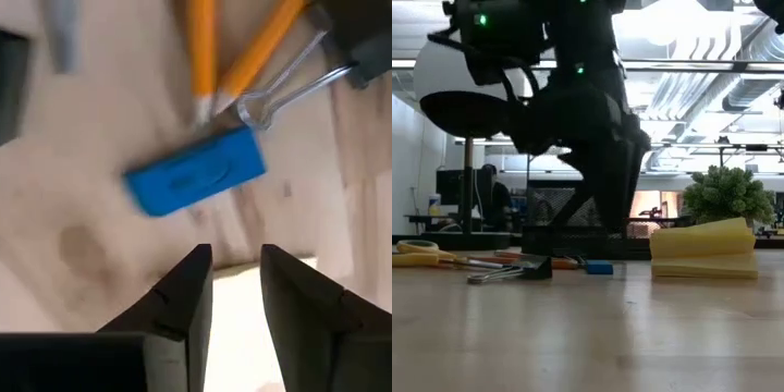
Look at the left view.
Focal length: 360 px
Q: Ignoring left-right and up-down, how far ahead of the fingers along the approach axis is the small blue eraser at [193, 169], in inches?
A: 0.9 inches
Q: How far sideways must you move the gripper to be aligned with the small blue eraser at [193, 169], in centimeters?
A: 1.6 centimeters left
